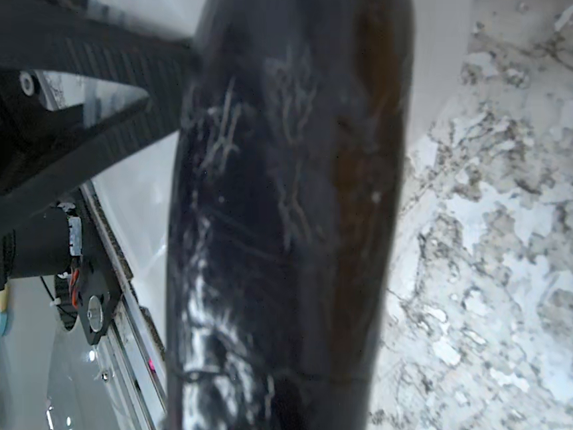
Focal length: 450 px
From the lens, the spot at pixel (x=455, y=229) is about 0.175 m away.
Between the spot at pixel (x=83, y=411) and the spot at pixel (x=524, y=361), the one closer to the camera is the spot at pixel (x=524, y=361).
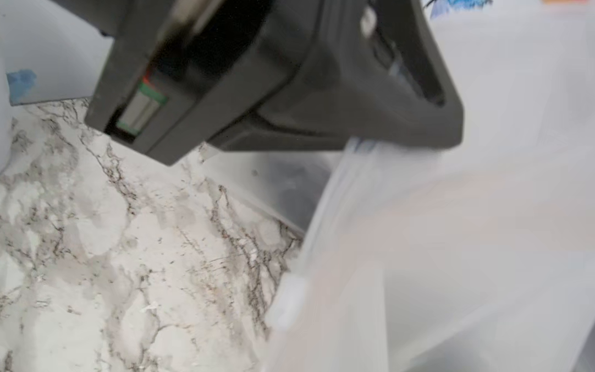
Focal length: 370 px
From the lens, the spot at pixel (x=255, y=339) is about 0.310 m away.
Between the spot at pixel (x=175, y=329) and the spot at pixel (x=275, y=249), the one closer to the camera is the spot at pixel (x=175, y=329).
